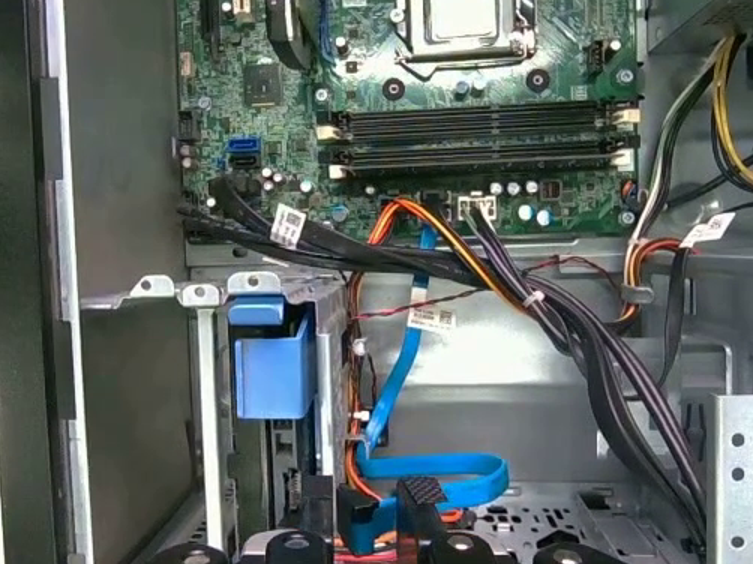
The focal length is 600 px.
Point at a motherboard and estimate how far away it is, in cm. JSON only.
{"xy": [438, 57], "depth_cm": 31.5}
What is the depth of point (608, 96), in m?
0.296
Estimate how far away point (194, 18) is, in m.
0.332
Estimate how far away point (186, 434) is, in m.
0.339
